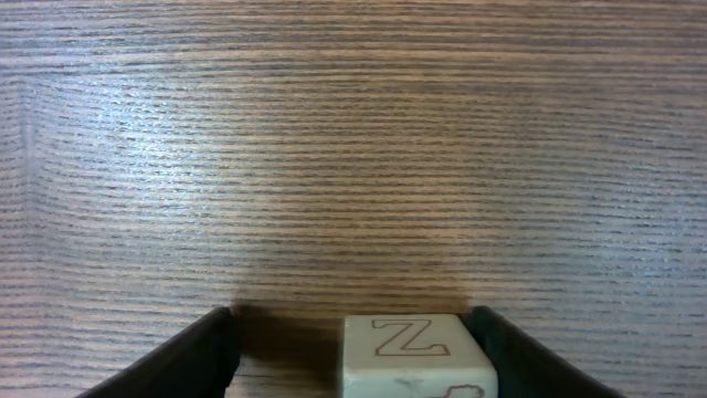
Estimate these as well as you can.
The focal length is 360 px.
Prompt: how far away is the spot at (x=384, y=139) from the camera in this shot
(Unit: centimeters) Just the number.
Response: 9.6

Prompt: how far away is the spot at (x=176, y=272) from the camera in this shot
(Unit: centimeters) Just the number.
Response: 9.9

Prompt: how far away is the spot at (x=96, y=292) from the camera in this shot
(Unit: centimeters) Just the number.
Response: 10.0

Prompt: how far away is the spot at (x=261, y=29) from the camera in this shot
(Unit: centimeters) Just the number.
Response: 9.5

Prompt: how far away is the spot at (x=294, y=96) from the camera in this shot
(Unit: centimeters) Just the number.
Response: 9.6

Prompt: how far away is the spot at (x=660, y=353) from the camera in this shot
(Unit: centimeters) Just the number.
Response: 9.9

